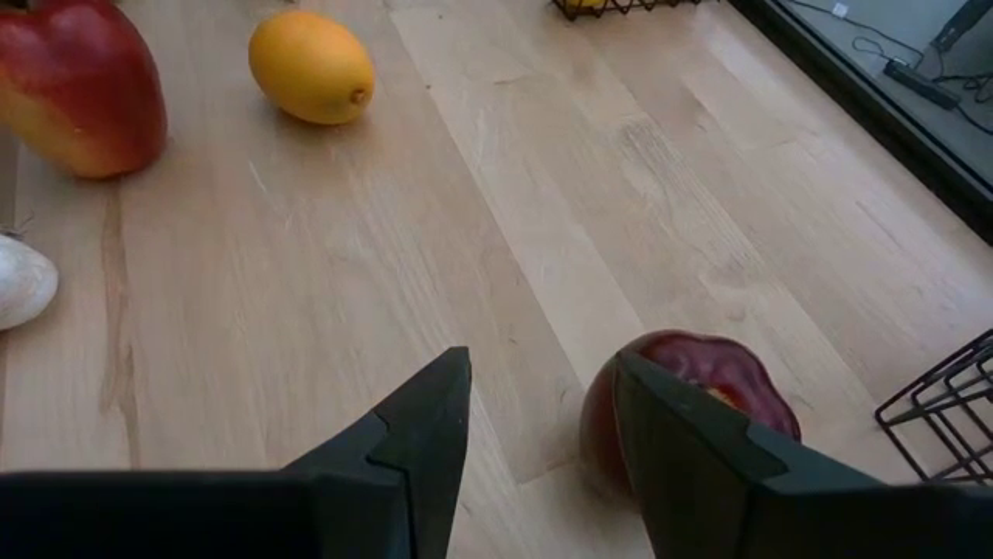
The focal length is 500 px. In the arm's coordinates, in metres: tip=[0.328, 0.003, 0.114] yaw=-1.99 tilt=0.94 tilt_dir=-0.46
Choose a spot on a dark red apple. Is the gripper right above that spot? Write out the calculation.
Dark red apple: at (731, 365)
Where the gripper would land: (510, 485)
Offset right in the picture ≈ 0.071 m
Offset up in the picture ≈ 0.025 m
Picture right, in the arm's axes = (cos(yaw), sin(yaw)) = (cos(-1.99), sin(-1.99)) = (-0.407, -0.913)
Picture up, in the arm's axes = (-sin(yaw), cos(yaw)) = (0.913, -0.407)
Move = offset right × picture right + offset up × picture up = 0.071 × (-0.407, -0.913) + 0.025 × (0.913, -0.407) = (-0.006, -0.075) m
Target = tip + move = (0.328, 0.003) + (-0.006, -0.075) = (0.322, -0.072) m
Length of the move = √((-0.006)² + (-0.075)²) = 0.075 m
Lined up (within 0.02 m)? 0.075 ≥ 0.02, so no
